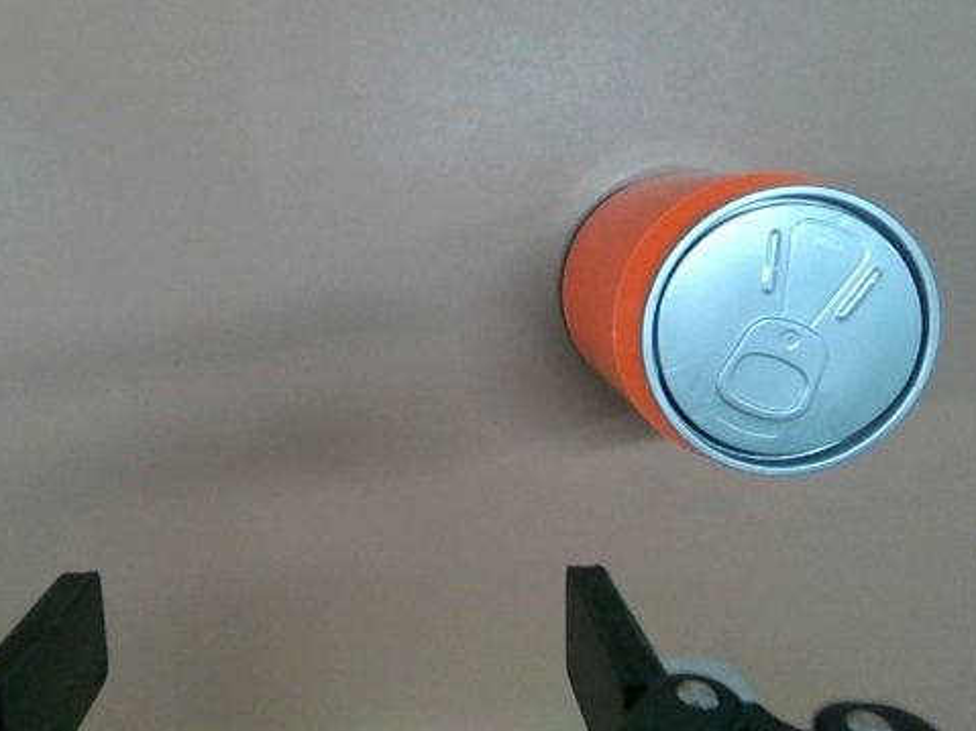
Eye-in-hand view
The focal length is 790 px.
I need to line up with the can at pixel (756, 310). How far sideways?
right by 22.0 centimeters
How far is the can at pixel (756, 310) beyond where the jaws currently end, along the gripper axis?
27.8 centimeters
